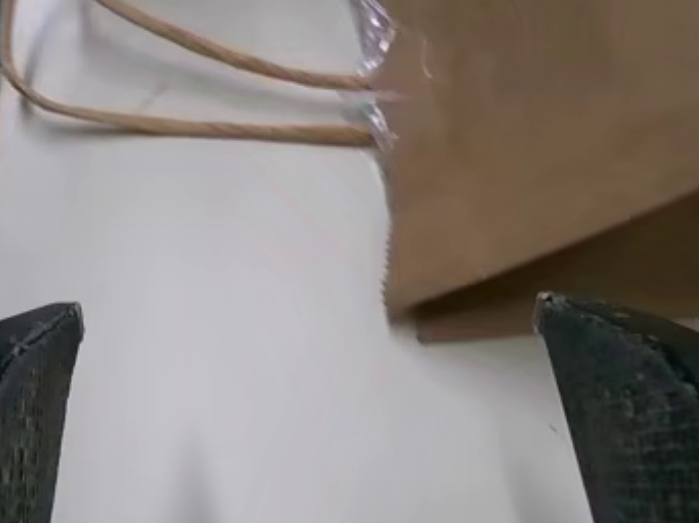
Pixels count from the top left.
[request] The point at (278, 112) is how far from the camera?
[reply] about 219 millimetres
[request] The point at (410, 243) is how far from the camera?
[reply] about 183 millimetres
[request] The point at (390, 403) is how far from the camera?
[reply] about 174 millimetres
[request] The point at (251, 86) is how far from the camera?
[reply] about 224 millimetres
[request] The point at (453, 241) is how far from the camera?
[reply] about 174 millimetres
[request] The point at (43, 108) is how far from the camera?
[reply] about 209 millimetres
[request] Please tell me the depth of the point at (455, 102) as seen from the camera.
[reply] about 193 millimetres
